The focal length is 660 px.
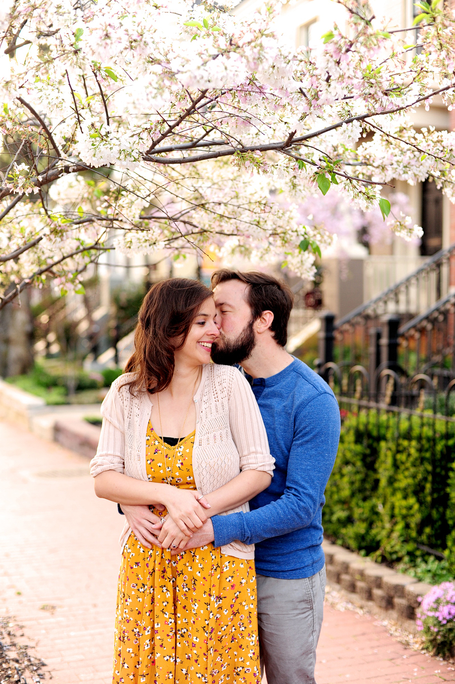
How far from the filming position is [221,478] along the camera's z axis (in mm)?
2340

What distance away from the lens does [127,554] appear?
2441 mm

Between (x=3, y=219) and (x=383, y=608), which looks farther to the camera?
(x=383, y=608)

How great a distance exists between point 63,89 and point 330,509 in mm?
4113

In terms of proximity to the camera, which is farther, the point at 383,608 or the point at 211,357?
the point at 383,608

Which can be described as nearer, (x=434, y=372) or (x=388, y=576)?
(x=388, y=576)

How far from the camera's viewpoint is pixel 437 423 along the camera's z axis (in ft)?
16.3

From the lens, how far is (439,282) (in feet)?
33.7

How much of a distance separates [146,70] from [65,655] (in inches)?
138

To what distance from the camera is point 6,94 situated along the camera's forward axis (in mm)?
2457

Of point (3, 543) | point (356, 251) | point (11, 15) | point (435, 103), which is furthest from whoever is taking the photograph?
point (356, 251)

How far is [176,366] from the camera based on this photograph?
2496mm

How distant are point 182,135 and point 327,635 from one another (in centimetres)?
333

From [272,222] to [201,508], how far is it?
5.90ft

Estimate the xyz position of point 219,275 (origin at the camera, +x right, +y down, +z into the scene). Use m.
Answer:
(-0.03, -0.27, 2.69)

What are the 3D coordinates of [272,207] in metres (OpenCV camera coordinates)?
(0.24, -0.72, 3.53)

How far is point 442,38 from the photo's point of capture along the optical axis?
2.30m

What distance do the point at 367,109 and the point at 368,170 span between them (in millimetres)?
599

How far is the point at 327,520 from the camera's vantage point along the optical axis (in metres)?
5.64

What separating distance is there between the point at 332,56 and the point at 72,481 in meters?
7.58

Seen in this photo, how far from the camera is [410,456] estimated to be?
4961 millimetres

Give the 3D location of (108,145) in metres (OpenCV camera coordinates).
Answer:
(-0.42, -0.70, 2.35)

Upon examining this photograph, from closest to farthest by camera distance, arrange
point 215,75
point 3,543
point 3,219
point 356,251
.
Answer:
point 215,75
point 3,219
point 3,543
point 356,251
